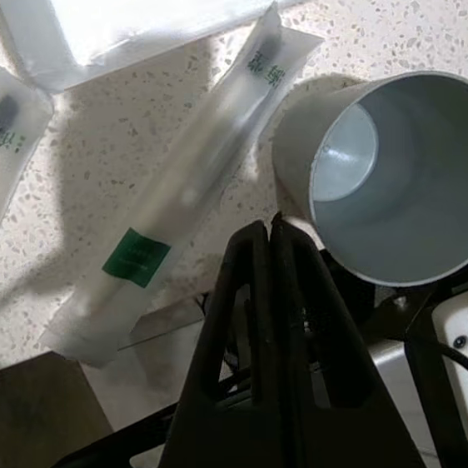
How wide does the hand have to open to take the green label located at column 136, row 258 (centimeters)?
2.6 centimeters.
